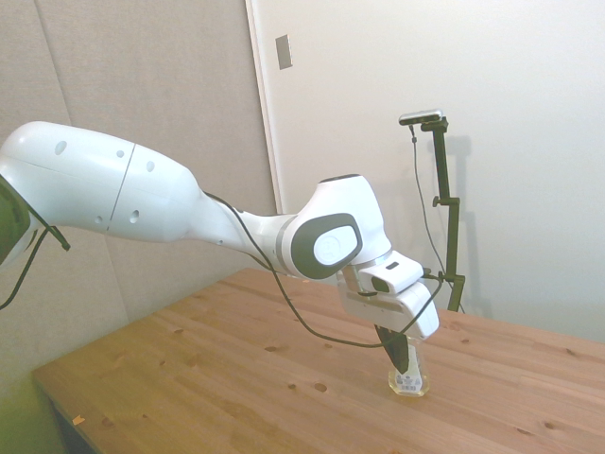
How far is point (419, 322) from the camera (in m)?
0.513
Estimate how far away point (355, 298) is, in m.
0.638
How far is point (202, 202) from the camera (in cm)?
48.8
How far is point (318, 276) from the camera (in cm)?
50.4
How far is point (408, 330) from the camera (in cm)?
54.4
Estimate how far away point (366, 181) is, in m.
0.553
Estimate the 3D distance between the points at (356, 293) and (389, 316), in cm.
7.8
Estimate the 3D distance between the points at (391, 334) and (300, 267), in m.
0.217
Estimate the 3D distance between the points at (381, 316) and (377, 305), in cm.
1.8
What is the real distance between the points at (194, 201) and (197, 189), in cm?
1.7
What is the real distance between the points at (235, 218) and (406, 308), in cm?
28.1
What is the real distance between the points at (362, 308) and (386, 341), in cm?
6.7
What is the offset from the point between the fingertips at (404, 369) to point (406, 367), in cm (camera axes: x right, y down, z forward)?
0.0, -0.7, -1.1
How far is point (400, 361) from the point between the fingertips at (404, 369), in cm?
3.1
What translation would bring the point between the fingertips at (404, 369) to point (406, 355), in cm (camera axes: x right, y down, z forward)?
-0.1, -3.0, -1.6
